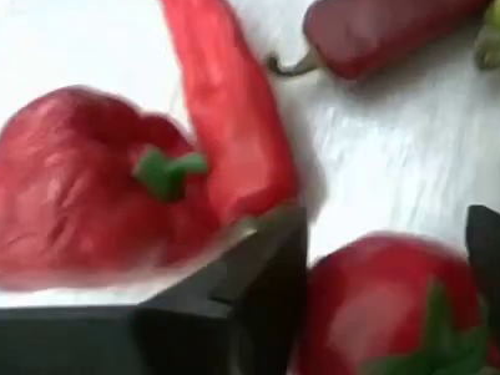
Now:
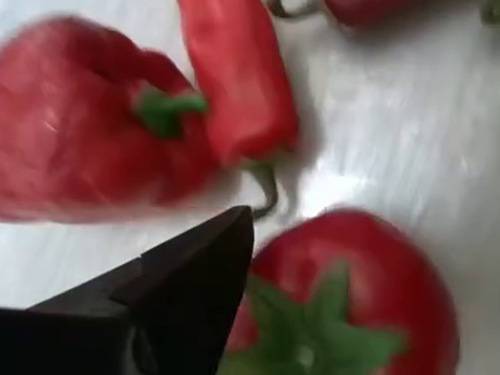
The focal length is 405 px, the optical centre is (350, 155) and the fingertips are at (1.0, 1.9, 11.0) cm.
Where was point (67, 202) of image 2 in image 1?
[68, 270]
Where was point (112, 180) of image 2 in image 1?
[115, 246]
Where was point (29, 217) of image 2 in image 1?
[29, 286]
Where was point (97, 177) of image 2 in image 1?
[99, 245]
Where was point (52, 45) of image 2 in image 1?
[57, 116]
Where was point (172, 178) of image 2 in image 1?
[174, 239]
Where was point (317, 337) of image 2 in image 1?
out of view
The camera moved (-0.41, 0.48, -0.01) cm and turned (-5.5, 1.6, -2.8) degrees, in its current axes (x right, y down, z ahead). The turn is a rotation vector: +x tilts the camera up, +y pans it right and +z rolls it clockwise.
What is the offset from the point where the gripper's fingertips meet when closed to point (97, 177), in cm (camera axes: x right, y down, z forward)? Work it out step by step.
Match in image 1: (99, 245)
Lens distortion: small
With the camera's turn undone = (99, 245) rotated by (5.5, -1.6, 2.8) degrees = (84, 194)
Shift in y = 194 - 177 = 17 px
Pixels from centre = 194 - 155 = 39 px
Depth = (focal length * move down - pixels from centre * move ahead) / shift = (405 * 0.48 - 39 * (-0.01)) / 17 = (194.4 - (-0.39)) / 17 = 194.79 / 17 = 11.5 cm
Right of the camera = (x - centre x) * depth / focal length = (97 - 350) * 11.5 / 405 = -7.2 cm
Down from the camera = (y - centre y) * depth / focal length = (177 - 155) * 11.5 / 405 = 0.6 cm
Offset = (right, down, depth) - fingertips = (-7.2, 0.6, 11.5) - (1.0, 1.9, 11.0) = (-8.2, -1.3, 0.5) cm
Between the fingers? no
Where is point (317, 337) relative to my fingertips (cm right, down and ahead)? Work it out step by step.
Match in image 1: out of view, so can't triangulate
Estimated depth ≈ 10.0 cm
Right of the camera = (x - centre x) * depth / focal length = (317 - 350) * 10.0 / 405 = -0.8 cm
Down from the camera = (y - centre y) * depth / focal length = (337 - 155) * 10.0 / 405 = 4.5 cm
Offset = (right, down, depth) - fingertips = (-0.8, 4.5, 10.0) - (1.0, 1.9, 11.0) = (-1.8, 2.6, -1.0) cm
Between the fingers? no
